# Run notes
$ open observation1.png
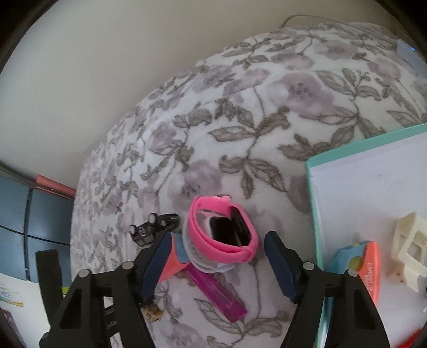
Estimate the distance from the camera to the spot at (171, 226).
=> Approx. 6.7 inches
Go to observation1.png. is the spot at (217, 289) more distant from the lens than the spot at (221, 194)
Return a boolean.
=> False
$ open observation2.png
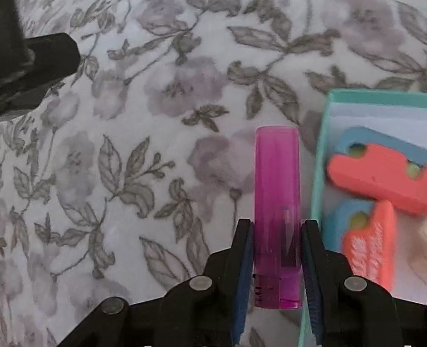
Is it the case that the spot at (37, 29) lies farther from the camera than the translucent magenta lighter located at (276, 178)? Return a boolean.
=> True
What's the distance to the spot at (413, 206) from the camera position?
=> Approx. 5.4 inches
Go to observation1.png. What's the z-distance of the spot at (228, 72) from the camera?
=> Approx. 8.4 inches
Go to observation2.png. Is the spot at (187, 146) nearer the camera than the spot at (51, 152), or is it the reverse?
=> The spot at (187, 146)
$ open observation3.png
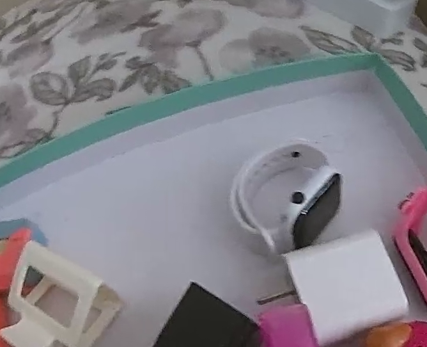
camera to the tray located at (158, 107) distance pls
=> Approx. 8.7 inches
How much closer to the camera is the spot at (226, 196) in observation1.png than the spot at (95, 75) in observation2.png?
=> 5.2 inches
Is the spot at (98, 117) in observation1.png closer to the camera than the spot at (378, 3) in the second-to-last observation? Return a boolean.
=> False
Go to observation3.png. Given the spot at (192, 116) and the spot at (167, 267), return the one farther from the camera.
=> The spot at (192, 116)
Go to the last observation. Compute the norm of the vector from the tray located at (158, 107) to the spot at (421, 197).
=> Approx. 5.7 inches
